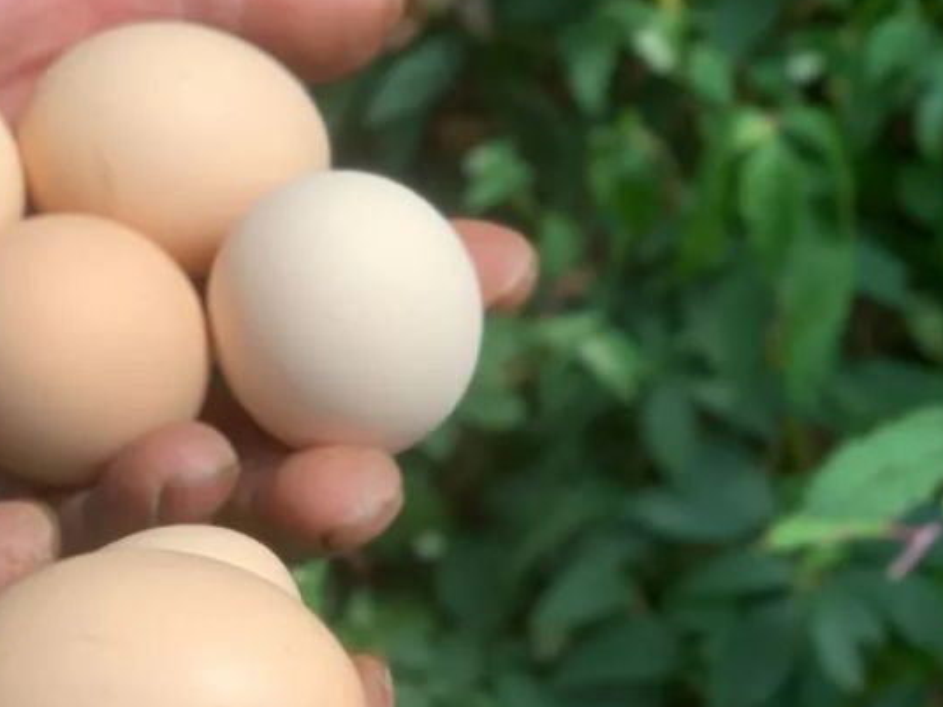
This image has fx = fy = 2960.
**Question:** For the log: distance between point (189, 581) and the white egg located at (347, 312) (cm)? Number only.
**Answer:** 8.0

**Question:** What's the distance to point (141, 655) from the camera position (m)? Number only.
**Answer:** 0.364

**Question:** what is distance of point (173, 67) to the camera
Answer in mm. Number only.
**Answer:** 464

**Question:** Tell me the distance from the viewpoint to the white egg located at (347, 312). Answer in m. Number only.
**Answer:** 0.438

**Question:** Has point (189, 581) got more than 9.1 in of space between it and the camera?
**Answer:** Yes.

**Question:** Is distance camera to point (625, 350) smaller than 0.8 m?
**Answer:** Yes.

